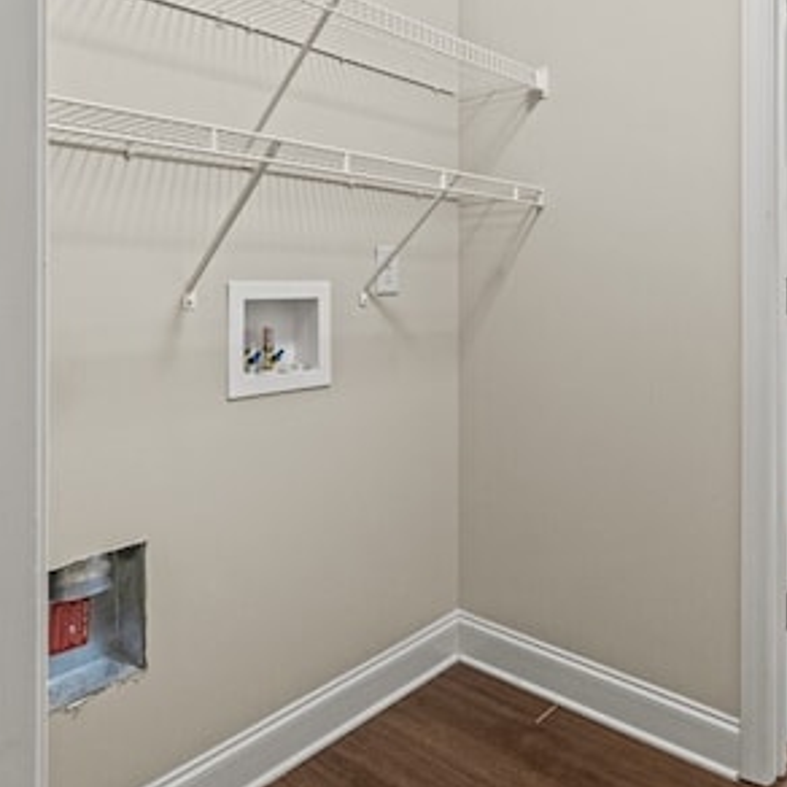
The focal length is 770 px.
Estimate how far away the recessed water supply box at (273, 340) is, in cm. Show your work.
Opposite edges: (279, 280), (279, 394)
Physical size ≈ 27.4 cm
Size in the image = 394 − 280 = 114 px
Depth = focal length × physical size / size in the image = 770 × 27.4 / 114 = 185.1 cm
